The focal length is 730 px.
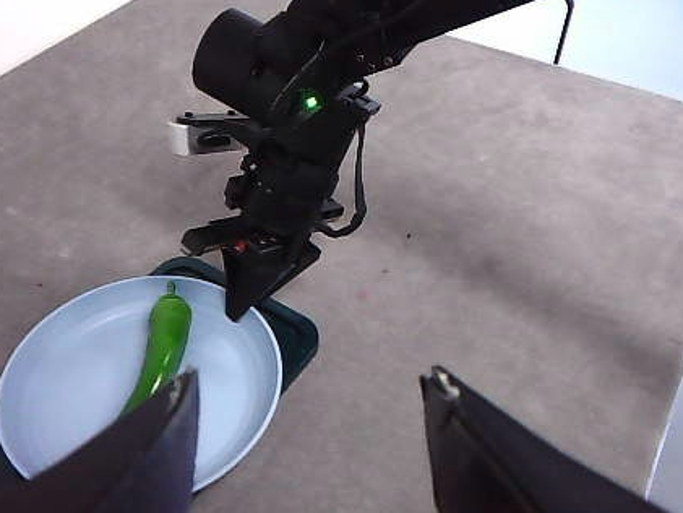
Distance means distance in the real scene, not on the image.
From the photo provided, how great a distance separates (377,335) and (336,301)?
0.161 feet

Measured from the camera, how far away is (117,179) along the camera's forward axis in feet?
2.401

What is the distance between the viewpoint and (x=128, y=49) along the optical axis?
2.997 ft

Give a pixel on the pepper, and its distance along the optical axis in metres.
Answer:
(166,341), 0.564 metres

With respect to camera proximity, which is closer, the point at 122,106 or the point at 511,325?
the point at 511,325

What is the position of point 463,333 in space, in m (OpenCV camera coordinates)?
(0.100, 0.063, 0.609)

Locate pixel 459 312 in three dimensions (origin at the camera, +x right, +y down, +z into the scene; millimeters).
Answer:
(100, 47, 625)

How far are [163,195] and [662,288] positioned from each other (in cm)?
46.7

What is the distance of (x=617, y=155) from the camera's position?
0.795 m

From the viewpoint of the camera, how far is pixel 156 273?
636 millimetres

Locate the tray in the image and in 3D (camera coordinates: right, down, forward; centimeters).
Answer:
(294, 341), at (-3.8, 6.8, 59.1)

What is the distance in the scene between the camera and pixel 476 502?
104mm

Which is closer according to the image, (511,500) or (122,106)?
(511,500)

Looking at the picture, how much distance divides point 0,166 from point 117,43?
0.867 feet

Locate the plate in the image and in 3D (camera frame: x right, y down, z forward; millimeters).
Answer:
(75, 390), at (-200, 101, 549)

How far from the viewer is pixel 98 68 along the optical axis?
0.876m

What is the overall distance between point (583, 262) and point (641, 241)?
0.223 ft

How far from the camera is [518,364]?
1.935ft

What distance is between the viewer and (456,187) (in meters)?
0.745

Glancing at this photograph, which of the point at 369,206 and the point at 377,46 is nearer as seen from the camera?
the point at 377,46
